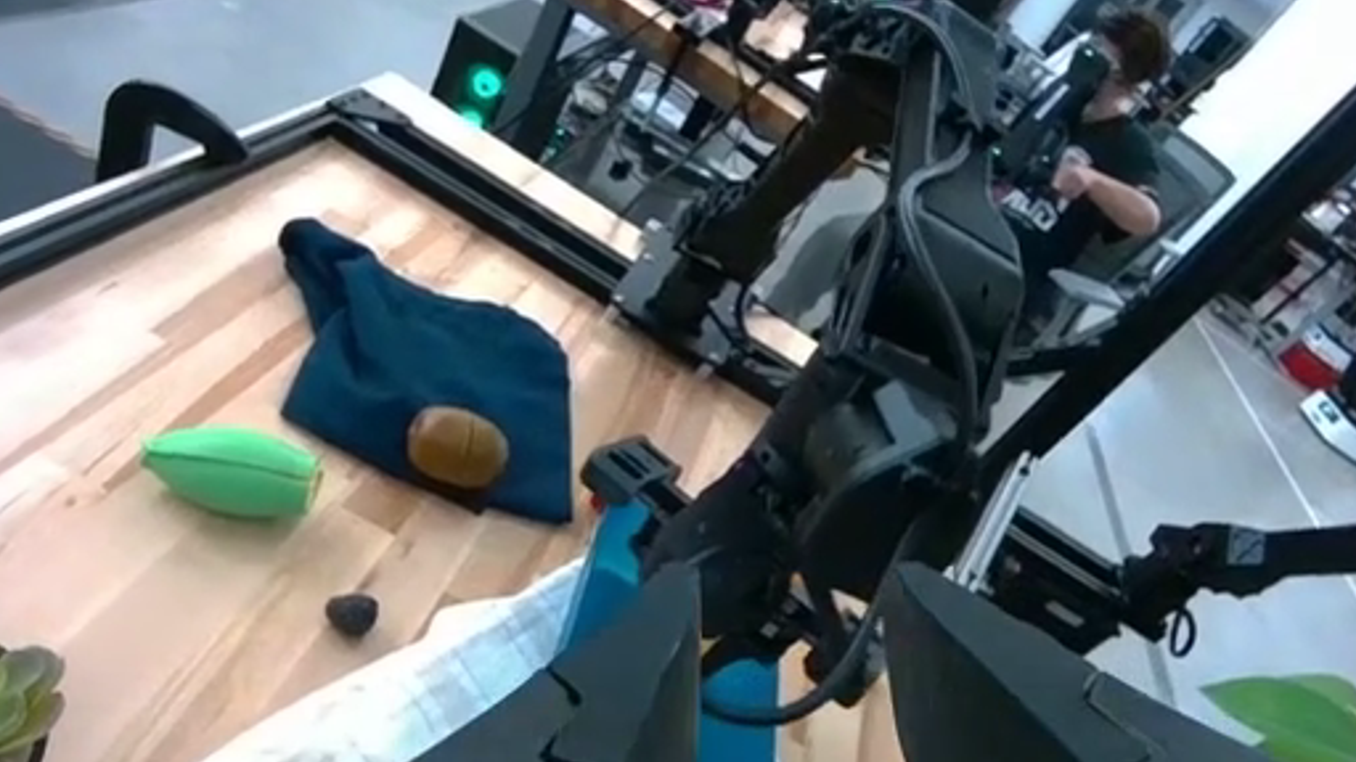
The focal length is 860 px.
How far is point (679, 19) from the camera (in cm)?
180.4
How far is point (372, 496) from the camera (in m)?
0.557
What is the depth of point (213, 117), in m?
0.663
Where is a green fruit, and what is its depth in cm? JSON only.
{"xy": [237, 472], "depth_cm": 47.4}
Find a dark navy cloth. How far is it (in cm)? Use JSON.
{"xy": [419, 347], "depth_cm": 65.0}
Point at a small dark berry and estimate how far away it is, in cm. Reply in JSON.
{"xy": [348, 609], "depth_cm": 47.7}
